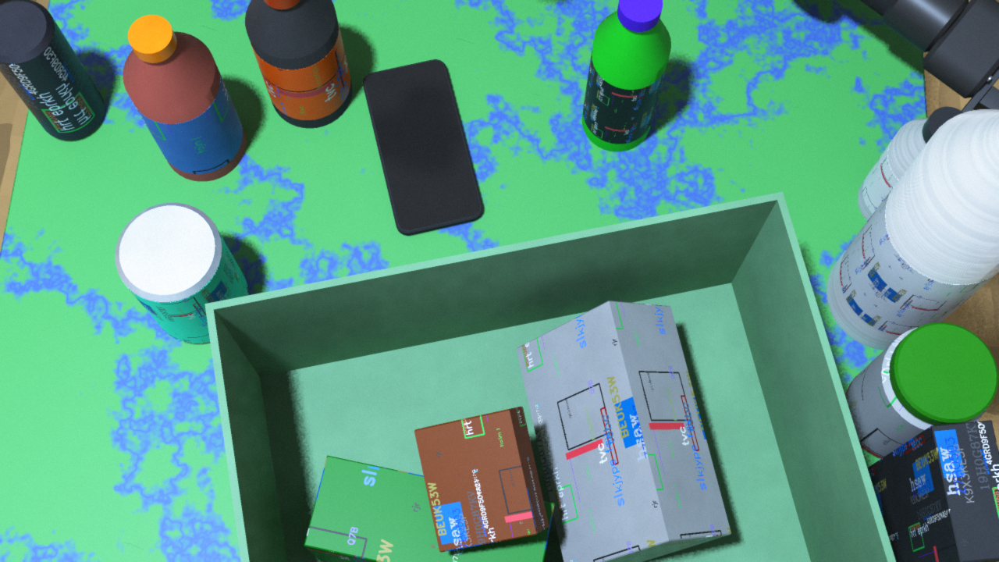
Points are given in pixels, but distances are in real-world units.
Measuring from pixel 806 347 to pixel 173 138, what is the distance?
0.480m

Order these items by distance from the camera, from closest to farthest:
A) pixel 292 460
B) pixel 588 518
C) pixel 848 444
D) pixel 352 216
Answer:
1. pixel 848 444
2. pixel 588 518
3. pixel 292 460
4. pixel 352 216

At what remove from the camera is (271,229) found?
99.4cm

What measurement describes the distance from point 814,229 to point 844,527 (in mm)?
271

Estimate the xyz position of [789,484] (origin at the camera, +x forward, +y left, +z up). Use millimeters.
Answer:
(926, -214, -150)

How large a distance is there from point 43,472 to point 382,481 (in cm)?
27.6

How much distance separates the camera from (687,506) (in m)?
0.825

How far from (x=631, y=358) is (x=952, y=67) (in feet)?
1.116

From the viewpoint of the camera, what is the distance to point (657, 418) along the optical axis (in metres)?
0.839

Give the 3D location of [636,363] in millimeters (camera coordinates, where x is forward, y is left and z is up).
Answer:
(846, -92, -55)

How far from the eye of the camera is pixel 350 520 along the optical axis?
830 millimetres

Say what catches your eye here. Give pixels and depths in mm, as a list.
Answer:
- box (393, 521): 830 mm

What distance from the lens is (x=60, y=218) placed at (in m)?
0.997

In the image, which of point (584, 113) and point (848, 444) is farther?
point (584, 113)

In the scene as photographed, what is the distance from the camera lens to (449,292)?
33.80 inches

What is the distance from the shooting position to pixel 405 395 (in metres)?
0.948

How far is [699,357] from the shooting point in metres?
0.959
